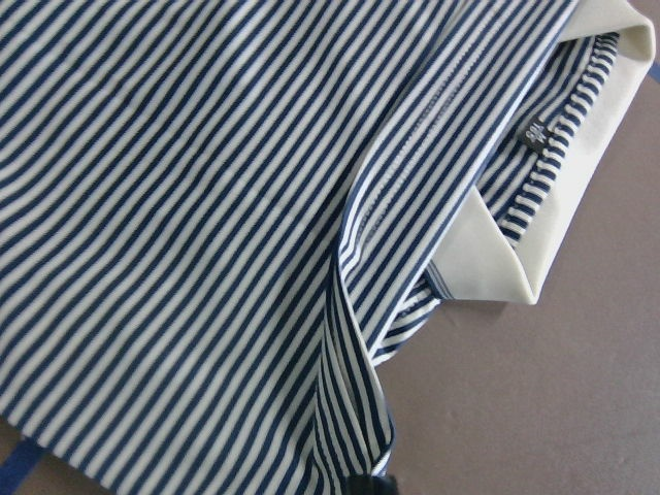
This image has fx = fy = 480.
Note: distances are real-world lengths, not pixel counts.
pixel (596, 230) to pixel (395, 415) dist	136 millimetres
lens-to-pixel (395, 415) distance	203 millimetres
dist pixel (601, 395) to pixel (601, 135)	125 millimetres
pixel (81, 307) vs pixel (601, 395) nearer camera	pixel (81, 307)
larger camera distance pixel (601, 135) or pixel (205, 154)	pixel (601, 135)
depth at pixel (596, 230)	237 millimetres
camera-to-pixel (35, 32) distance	192 millimetres
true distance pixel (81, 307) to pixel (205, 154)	76 millimetres
